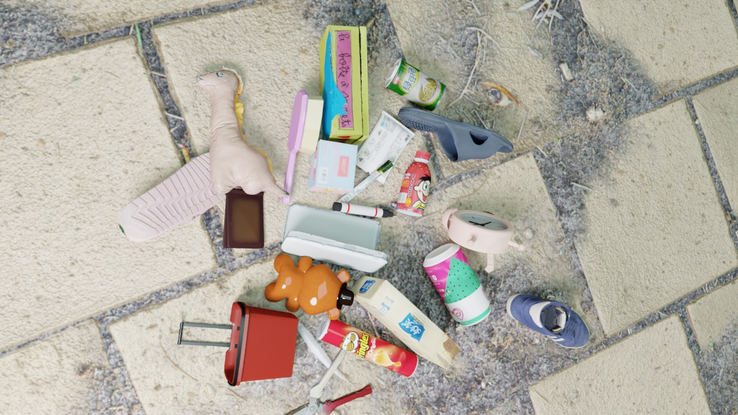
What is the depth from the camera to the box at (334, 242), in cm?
105.6
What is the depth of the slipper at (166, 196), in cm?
99.5
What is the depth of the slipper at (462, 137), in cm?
115.1
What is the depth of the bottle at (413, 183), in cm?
113.5
